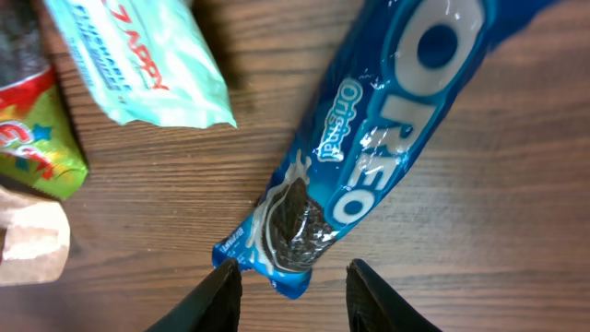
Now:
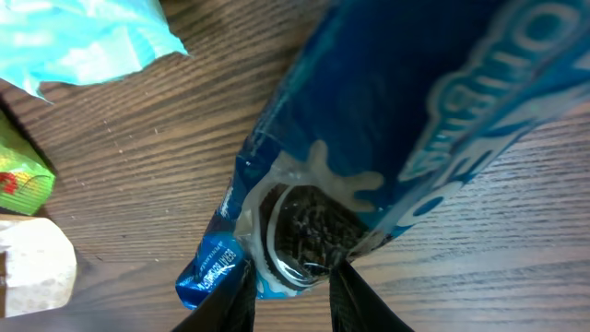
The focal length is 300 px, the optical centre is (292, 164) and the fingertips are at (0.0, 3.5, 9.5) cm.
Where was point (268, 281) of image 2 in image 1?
[258, 252]
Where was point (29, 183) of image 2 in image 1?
[63, 174]
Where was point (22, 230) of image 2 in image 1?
[32, 210]
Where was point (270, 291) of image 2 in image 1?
[257, 262]
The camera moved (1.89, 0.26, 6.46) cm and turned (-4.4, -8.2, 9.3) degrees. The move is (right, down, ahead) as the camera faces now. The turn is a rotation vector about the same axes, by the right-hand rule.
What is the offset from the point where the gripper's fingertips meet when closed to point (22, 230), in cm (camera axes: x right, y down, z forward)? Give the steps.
Match in image 1: (32, 210)
Lens distortion: small
Without the rotation = (32, 210) rotated by (4.4, 8.2, -9.3) degrees = (109, 217)
Shift in x = 109 - 22 = 87 px
Pixels from centre = 109 - 292 = -183 px
Depth = (focal length × move right - pixels from centre × move ahead) / shift = (300 × 1.89 - (-183) × 6.46) / 87 = (567 - (-1182.18)) / 87 = 1749.18 / 87 = 20.1 cm
Right of the camera ≈ -18.3 cm
Down from the camera ≈ 4.5 cm
Offset = (right, down, depth) - fingertips = (-18.3, 4.5, 20.1) - (0.0, 3.5, 9.5) = (-18.3, 1.0, 10.6) cm
Would the fingertips close on that exact spot? no
